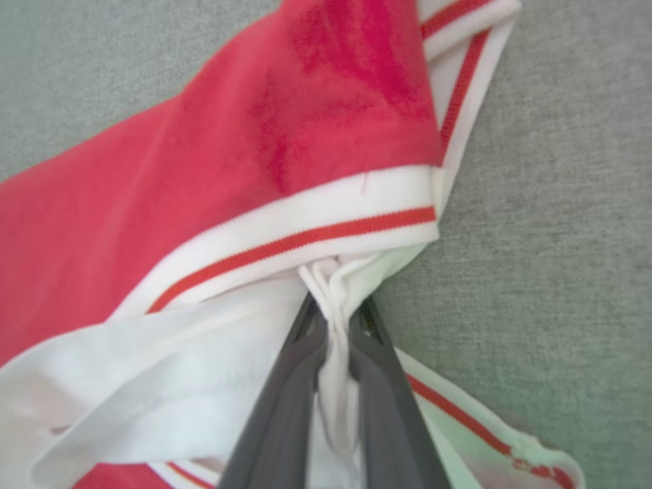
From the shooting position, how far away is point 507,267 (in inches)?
3.17

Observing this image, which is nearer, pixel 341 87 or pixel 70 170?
pixel 341 87

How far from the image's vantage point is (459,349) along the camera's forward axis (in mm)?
84

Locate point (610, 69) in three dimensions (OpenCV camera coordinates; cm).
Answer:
(6.9, -4.3, 7.5)

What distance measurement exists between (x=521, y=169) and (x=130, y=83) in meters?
0.153

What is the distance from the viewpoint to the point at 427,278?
88mm

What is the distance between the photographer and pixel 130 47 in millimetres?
145

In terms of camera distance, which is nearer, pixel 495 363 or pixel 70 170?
pixel 495 363

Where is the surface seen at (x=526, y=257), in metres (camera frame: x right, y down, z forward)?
(0.049, 0.003, 0.079)

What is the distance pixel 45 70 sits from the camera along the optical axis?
175 millimetres

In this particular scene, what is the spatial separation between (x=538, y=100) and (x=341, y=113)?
0.165ft

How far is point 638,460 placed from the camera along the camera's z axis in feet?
0.223

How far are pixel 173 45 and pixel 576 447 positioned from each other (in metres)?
0.184

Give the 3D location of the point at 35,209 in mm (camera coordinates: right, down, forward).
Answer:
(-120, -14, 139)

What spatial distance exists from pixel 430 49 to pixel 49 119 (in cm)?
18.4

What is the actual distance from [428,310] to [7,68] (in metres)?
0.271

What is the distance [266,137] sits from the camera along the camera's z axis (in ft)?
0.299

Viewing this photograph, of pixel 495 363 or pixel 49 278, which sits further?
pixel 49 278

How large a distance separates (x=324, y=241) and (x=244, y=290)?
29 mm

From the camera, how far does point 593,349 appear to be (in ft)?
0.239

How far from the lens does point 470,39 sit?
0.279ft
